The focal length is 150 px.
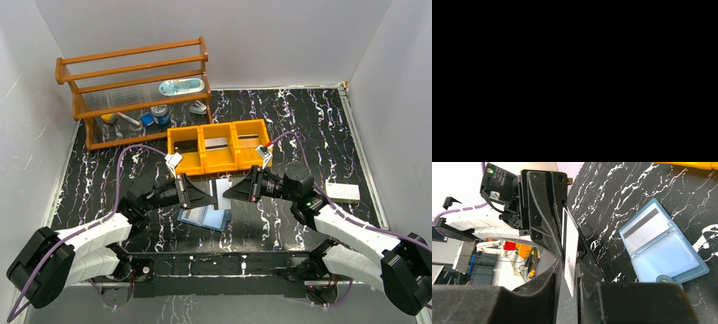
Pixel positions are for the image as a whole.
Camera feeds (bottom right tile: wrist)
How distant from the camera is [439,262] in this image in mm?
2461

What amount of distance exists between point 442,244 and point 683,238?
131.45 inches

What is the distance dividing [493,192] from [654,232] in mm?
291

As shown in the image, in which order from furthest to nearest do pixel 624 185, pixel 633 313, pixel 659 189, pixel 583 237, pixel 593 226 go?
pixel 583 237
pixel 593 226
pixel 624 185
pixel 659 189
pixel 633 313

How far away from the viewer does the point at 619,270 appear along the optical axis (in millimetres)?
328

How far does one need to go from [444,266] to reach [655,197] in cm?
329.8

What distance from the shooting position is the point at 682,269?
0.213 metres

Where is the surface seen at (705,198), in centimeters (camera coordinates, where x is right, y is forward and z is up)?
(19.5, 21.6, 6.8)

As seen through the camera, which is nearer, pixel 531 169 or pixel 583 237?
pixel 531 169

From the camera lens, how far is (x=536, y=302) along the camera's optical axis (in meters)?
0.054

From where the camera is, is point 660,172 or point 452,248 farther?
point 452,248

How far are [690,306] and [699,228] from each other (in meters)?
0.246

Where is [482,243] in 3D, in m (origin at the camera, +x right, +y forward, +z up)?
(-0.880, 1.375, 0.013)

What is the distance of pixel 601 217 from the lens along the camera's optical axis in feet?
1.416

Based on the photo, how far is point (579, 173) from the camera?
0.646 meters

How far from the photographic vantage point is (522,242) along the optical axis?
1.886 ft

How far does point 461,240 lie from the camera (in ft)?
1.492
